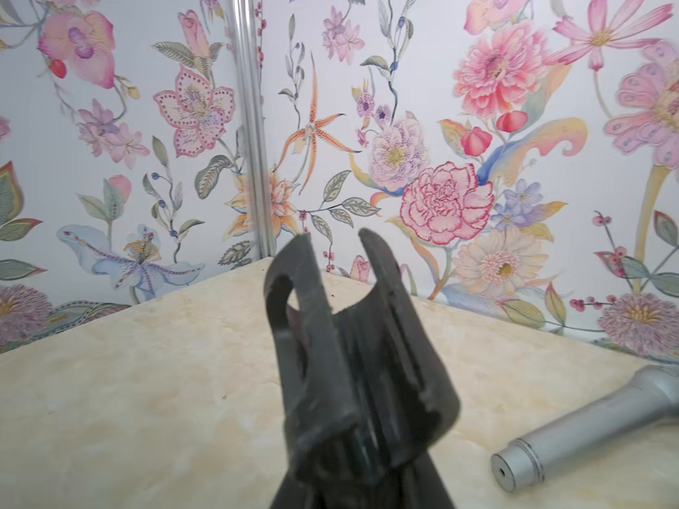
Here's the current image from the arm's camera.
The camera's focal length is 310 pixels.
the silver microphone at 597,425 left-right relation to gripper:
Right.
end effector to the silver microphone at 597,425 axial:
12.3 cm.
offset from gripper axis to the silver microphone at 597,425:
Right: 20.8 cm, then down: 15.1 cm.
